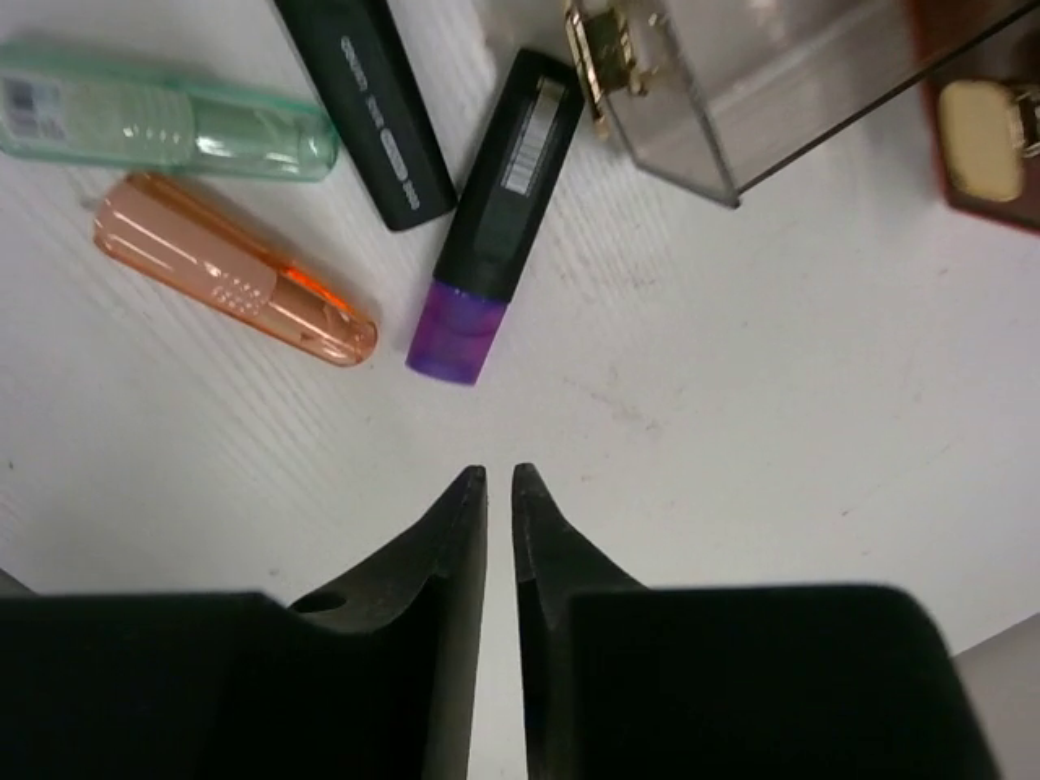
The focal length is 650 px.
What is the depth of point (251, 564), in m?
0.26
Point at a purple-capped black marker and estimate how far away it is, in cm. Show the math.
Position in the image: (528, 137)
Edge pixels: (438, 377), (557, 61)
Span in pixels = √((557 − 438)² + (377 − 61)²) = 338 px
True span ≈ 10.4 cm
Distance = focal length × true span ÷ span in pixels = 650 × 10.4 ÷ 338 = 20.0 cm
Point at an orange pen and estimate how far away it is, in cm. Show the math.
Position in the image: (153, 226)
Edge pixels: (219, 309), (258, 238)
Span in pixels = √((258 − 219)² + (309 − 238)²) = 81 px
True span ≈ 2.4 cm
Distance = focal length × true span ÷ span in pixels = 650 × 2.4 ÷ 81 = 19.3 cm
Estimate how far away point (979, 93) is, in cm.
18.2
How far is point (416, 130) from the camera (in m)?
0.18
